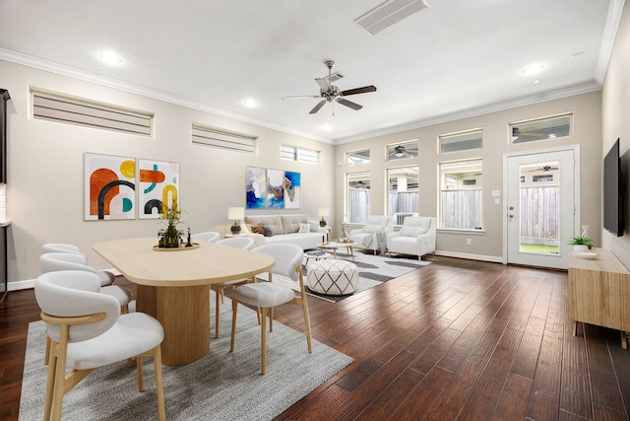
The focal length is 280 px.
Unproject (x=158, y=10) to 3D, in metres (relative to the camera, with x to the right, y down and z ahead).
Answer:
(-1.58, -2.03, 2.81)

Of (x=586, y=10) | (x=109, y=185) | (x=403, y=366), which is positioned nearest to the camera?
(x=403, y=366)

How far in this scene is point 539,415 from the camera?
148 centimetres

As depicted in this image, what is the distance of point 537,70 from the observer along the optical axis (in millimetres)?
4051

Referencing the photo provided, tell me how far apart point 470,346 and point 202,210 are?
479cm

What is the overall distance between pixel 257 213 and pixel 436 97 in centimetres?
436

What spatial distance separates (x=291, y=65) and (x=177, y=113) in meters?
2.50

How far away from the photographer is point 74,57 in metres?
3.66

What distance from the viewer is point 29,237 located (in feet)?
12.2

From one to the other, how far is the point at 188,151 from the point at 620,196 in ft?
19.5

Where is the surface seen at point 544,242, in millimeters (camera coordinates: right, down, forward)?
(4069, 558, 4902)

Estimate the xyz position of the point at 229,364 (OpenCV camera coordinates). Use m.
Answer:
(-0.60, 1.09, 1.96)

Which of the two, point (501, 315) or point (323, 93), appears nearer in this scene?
point (501, 315)

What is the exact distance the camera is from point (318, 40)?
3297 millimetres

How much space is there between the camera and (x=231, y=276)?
1.46 m

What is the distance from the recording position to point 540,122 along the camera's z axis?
5.07m

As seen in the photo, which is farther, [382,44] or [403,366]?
[382,44]

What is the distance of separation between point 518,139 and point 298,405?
5.95 metres

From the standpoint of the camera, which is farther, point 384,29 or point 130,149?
point 130,149

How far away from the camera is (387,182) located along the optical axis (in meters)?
7.29

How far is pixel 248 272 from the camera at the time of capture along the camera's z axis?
1.54m

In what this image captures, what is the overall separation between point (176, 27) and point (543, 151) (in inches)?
234

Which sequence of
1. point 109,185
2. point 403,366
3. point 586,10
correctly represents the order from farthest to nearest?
1. point 109,185
2. point 586,10
3. point 403,366
